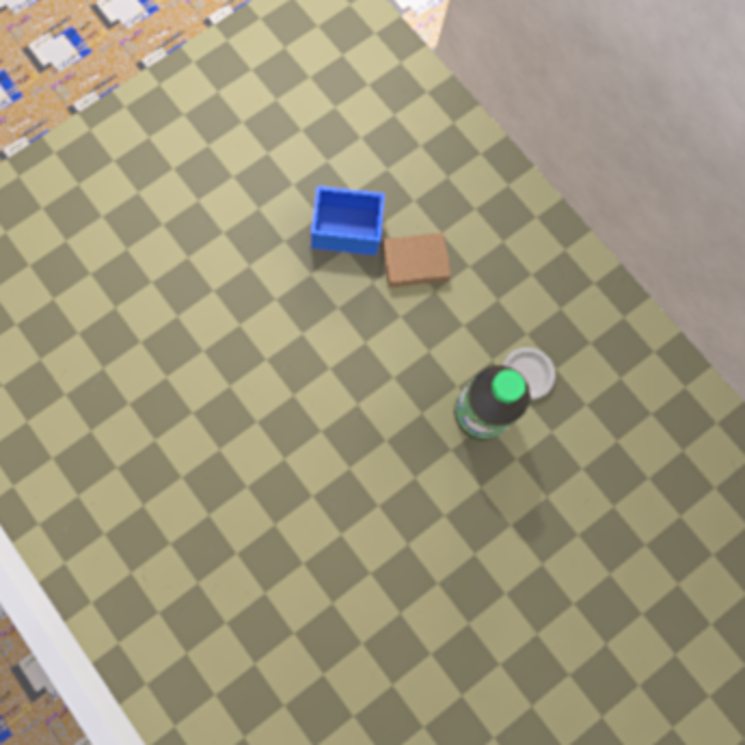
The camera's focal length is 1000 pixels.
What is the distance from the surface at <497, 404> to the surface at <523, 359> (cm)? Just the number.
15.4
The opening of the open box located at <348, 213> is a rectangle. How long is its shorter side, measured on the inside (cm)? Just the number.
5.1
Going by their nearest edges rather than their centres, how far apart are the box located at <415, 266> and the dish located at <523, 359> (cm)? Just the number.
11.1
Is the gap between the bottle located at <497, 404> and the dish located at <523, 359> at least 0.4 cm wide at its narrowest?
Yes
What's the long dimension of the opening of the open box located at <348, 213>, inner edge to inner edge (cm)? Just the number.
7.2
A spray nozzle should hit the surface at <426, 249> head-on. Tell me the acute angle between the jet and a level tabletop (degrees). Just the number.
90
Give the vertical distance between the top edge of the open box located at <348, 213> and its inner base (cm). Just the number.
4.6
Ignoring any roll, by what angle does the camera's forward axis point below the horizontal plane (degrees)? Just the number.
76
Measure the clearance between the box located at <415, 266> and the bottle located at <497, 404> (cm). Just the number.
12.8
